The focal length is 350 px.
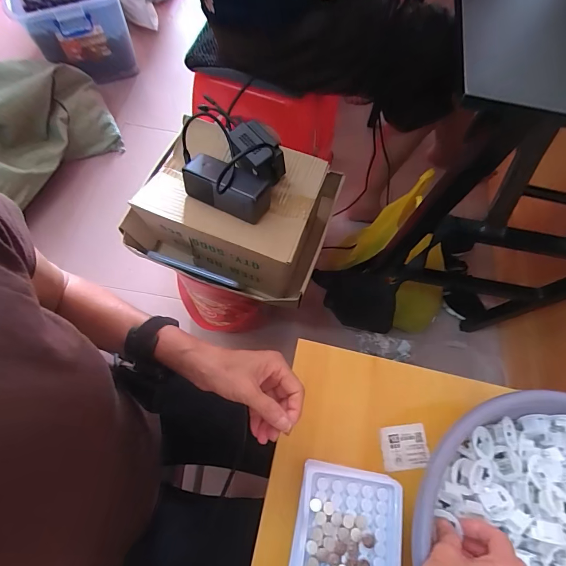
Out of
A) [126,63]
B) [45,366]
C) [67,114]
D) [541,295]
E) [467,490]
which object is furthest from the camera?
[126,63]

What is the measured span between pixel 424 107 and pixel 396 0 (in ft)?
0.940

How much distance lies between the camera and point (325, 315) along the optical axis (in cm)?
92.8

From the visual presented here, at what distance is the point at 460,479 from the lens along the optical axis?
1.179ft

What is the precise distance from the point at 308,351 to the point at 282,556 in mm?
224

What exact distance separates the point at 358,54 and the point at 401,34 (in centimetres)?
8.2

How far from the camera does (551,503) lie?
1.091 ft

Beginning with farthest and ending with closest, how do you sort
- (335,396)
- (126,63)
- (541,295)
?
(126,63) → (541,295) → (335,396)

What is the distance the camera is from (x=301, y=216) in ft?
1.764

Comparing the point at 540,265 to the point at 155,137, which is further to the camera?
the point at 155,137

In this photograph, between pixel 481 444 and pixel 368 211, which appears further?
pixel 368 211

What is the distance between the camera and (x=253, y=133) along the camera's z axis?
19.84 inches

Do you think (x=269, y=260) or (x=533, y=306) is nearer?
(x=269, y=260)

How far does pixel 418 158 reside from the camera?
1.021 metres

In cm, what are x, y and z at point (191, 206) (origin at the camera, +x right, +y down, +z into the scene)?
(-14.1, -11.8, 54.5)

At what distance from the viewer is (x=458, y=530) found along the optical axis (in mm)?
331

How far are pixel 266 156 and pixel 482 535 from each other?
0.489 m

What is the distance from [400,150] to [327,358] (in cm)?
63.7

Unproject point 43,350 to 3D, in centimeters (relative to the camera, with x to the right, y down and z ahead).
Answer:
(-16.2, 4.6, 23.8)

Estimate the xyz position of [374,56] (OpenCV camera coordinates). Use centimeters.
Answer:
(17.6, -43.9, 68.4)

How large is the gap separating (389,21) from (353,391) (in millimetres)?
629

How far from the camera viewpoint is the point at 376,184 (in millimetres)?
980

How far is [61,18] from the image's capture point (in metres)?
0.945
